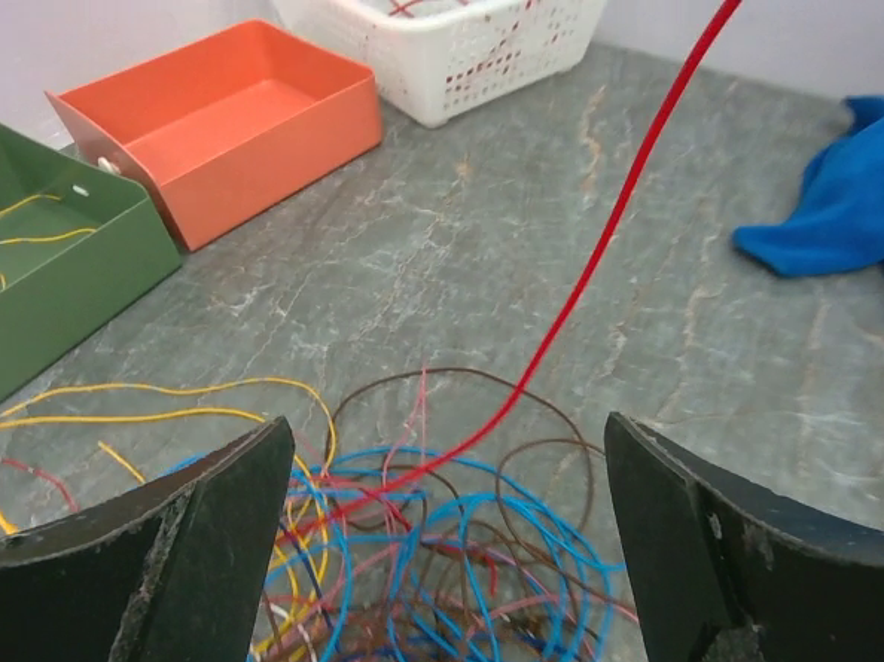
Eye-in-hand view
Operator: In a right-to-left scan of the image, is the green tray at (67,286) met after or before the midpoint?
Robot: After
Operator: Would a small pan to the left move the green tray at (67,286) closer to the edge of the picture?
Robot: No
